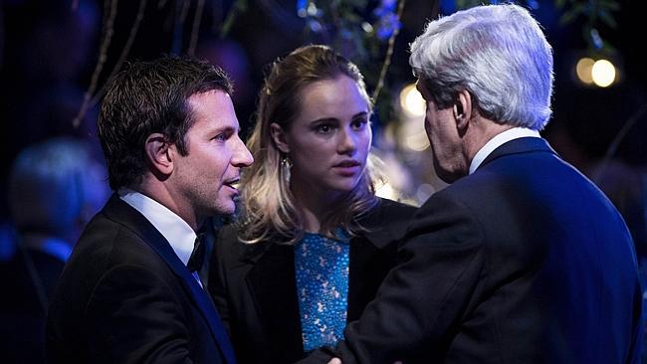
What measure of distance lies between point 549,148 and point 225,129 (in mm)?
857

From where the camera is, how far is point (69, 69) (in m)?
9.34

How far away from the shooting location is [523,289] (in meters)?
4.49

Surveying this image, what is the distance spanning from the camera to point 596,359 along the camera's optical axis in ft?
15.3

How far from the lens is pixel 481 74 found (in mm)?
4840

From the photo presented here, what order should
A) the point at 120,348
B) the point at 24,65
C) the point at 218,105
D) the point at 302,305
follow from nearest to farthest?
1. the point at 120,348
2. the point at 218,105
3. the point at 302,305
4. the point at 24,65

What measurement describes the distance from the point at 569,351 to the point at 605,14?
2499 mm

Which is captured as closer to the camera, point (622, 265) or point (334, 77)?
point (622, 265)

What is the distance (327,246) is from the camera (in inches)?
258

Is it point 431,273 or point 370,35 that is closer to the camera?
point 431,273

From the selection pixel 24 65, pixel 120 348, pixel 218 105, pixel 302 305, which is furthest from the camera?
pixel 24 65

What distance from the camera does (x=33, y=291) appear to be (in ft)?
24.9

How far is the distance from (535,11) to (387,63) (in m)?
4.88

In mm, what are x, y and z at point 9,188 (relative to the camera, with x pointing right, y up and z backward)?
(-1286, -26, -8250)

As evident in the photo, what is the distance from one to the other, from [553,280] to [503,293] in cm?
12

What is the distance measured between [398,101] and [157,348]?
260 inches

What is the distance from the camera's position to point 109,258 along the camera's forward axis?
4.57m

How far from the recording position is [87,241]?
15.7ft

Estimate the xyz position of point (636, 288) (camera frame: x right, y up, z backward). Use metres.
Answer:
(0.77, -0.26, -4.98)

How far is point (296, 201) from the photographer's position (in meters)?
6.73

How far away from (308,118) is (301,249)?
0.43 m

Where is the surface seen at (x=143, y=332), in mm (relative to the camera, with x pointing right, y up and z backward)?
(-393, -330, -4410)

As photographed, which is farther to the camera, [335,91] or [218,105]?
[335,91]
